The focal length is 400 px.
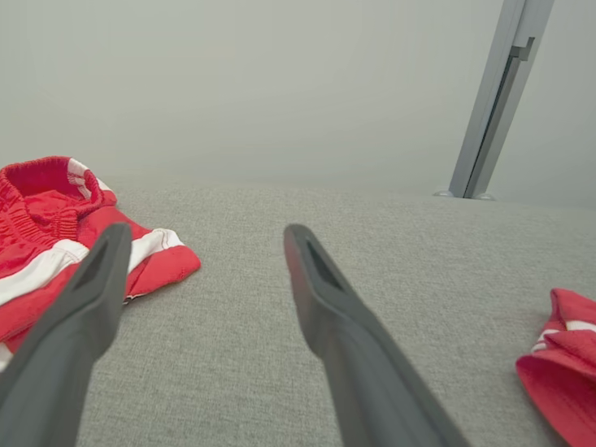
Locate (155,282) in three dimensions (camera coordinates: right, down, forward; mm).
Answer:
(-98, 42, 266)

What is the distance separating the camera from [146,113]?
70.2 centimetres

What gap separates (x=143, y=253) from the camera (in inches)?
11.01

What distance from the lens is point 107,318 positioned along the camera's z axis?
77 millimetres

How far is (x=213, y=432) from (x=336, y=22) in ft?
2.00

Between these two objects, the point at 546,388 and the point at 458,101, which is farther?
the point at 458,101

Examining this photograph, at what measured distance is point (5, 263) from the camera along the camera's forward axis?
0.691 feet

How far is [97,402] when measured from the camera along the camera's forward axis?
199 millimetres

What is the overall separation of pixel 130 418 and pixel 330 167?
613mm

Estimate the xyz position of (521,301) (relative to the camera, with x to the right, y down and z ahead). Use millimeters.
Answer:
(151, 53, 306)

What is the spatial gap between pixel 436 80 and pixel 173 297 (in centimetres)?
58.0

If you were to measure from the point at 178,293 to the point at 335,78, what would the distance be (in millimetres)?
514

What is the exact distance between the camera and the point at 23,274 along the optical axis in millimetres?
206

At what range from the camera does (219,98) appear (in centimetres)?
68.9

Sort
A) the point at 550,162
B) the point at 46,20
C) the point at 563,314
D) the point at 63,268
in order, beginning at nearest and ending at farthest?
the point at 63,268
the point at 563,314
the point at 46,20
the point at 550,162

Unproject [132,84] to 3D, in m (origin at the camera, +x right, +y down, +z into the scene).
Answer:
(-0.297, -0.253, 0.675)

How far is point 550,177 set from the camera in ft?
2.50

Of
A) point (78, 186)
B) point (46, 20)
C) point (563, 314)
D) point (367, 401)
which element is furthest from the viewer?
point (46, 20)

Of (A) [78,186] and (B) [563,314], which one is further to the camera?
(A) [78,186]

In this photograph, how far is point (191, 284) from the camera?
0.932 ft

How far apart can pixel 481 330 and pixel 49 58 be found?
772 mm

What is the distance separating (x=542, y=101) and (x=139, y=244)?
680 mm

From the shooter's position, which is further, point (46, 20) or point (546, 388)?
point (46, 20)
